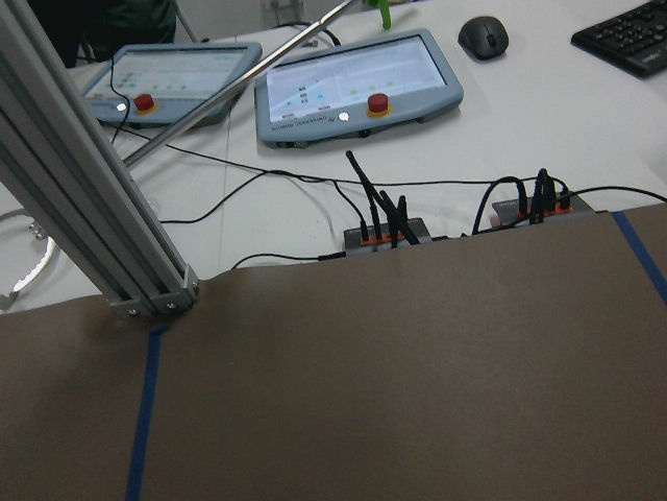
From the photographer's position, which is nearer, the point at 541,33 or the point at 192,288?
the point at 192,288

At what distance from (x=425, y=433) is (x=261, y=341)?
0.14 m

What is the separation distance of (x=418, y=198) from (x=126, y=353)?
1.248 feet

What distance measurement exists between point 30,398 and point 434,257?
1.145 ft

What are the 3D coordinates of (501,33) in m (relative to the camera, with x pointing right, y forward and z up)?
(0.270, 0.770, 0.345)

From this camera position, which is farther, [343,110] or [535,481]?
[343,110]

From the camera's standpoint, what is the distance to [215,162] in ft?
2.34

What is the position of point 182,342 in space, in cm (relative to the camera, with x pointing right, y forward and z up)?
(-12.4, 39.6, -7.7)

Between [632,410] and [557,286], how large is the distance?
10.2 cm

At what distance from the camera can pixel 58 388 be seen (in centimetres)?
38.5

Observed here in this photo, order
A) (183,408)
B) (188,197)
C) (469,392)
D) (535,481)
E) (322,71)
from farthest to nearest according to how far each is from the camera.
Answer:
(322,71) → (188,197) → (183,408) → (469,392) → (535,481)

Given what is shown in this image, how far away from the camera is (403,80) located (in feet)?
2.36

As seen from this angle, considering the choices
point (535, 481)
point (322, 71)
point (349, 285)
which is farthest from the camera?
point (322, 71)

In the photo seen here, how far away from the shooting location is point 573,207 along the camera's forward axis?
21.03 inches

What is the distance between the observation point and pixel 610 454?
300mm

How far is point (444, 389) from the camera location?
13.43 inches

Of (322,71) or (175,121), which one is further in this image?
(322,71)

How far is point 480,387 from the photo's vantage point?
0.34 metres

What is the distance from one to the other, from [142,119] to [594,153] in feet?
2.15

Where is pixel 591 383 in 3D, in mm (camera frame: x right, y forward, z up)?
(177, 329, -92)

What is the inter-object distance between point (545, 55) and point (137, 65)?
705 mm

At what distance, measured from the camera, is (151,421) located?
0.36 m

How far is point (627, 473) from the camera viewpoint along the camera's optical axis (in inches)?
11.52
